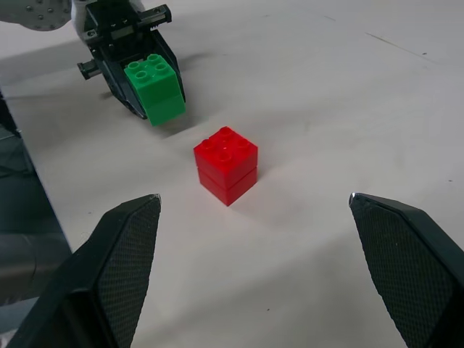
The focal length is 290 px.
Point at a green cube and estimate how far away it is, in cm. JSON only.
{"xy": [152, 76], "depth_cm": 20.4}
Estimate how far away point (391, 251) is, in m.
0.08
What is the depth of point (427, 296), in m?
0.06
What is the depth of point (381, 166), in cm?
21.0
